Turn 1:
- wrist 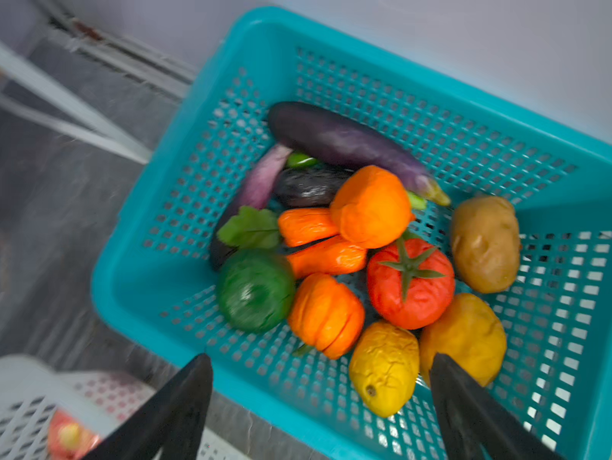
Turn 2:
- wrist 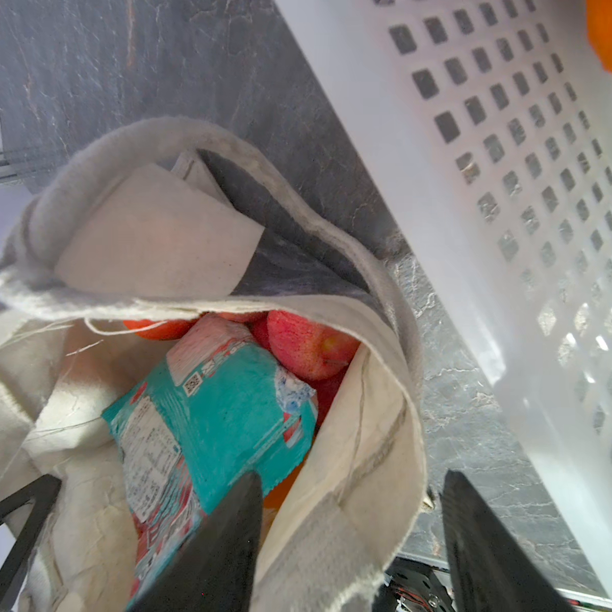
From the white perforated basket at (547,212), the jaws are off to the left as seen in the photo.
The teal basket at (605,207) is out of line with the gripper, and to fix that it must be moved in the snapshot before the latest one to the left.
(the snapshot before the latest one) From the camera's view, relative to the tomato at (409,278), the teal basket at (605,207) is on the right.
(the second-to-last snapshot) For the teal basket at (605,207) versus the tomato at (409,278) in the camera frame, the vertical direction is up.
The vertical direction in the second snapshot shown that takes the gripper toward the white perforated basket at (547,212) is up.
